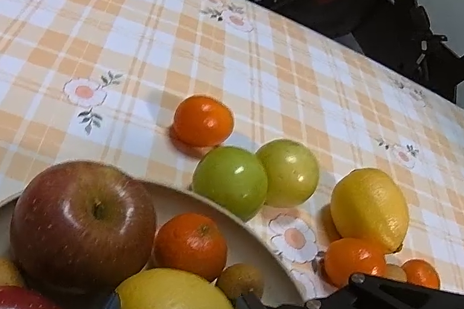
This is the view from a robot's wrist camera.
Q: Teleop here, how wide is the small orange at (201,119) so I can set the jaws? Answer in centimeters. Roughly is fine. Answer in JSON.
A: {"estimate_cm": 4}
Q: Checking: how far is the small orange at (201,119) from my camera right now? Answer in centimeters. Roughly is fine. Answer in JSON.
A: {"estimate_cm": 29}
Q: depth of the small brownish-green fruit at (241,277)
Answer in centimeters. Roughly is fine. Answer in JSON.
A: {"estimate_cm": 23}
